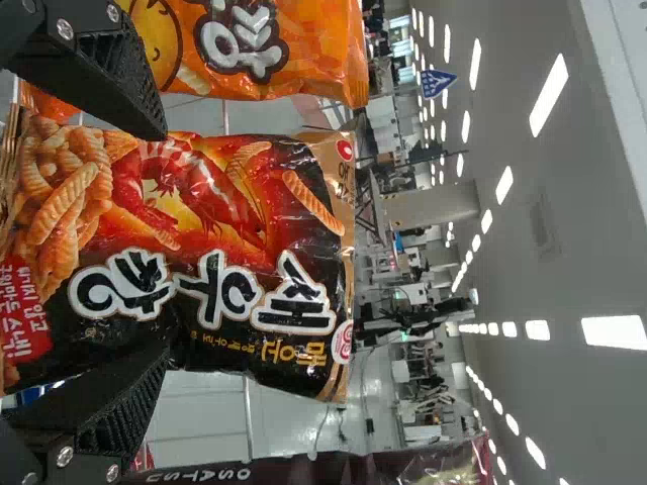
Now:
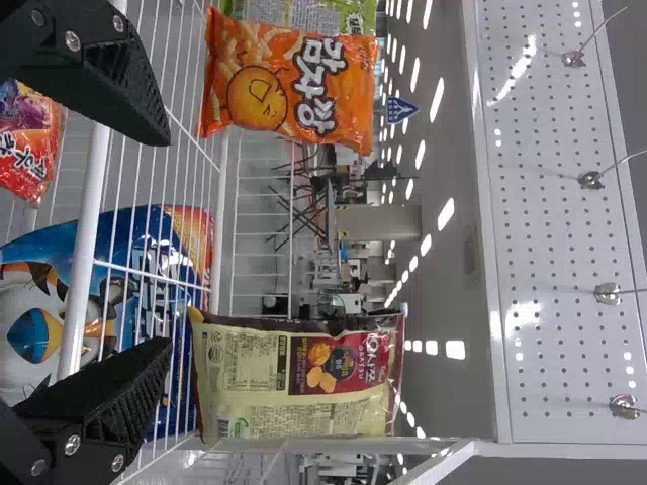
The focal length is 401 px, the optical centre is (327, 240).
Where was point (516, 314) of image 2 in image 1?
out of view
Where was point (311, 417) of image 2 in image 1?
out of view
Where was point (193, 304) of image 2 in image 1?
hidden
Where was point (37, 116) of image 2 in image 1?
out of view
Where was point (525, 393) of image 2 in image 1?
out of view
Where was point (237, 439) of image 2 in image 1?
out of view
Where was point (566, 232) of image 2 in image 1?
out of view
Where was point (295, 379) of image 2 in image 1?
out of view
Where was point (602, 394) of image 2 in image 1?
out of view
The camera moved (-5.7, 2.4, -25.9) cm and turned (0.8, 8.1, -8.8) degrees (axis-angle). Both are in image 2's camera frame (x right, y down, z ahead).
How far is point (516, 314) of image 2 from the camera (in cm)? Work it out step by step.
In image 1: out of view, so can't triangulate
Depth ≈ 48.3 cm
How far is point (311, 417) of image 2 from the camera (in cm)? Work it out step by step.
In image 1: out of view, so can't triangulate
Depth ≈ 42.9 cm
